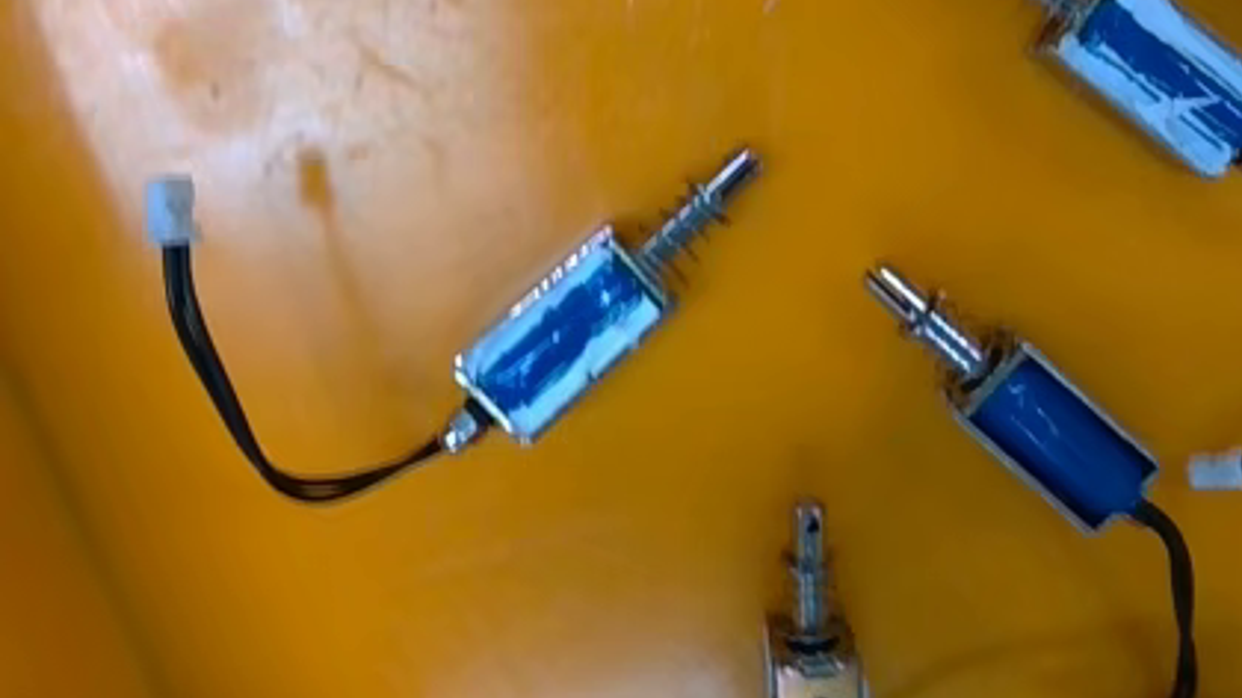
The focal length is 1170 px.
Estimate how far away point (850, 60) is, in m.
0.169
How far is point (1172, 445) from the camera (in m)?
0.185
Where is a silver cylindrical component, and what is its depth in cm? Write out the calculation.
Position in the image: (968, 359)
Opposite edges: (870, 270), (987, 375)
Span in pixels = √((987 - 870)² + (375 - 270)²) = 157 px
True span ≈ 2.3 cm
Distance = focal length · true span / span in pixels = 1170 · 2.3 / 157 = 17.1 cm
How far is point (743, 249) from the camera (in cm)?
17.6
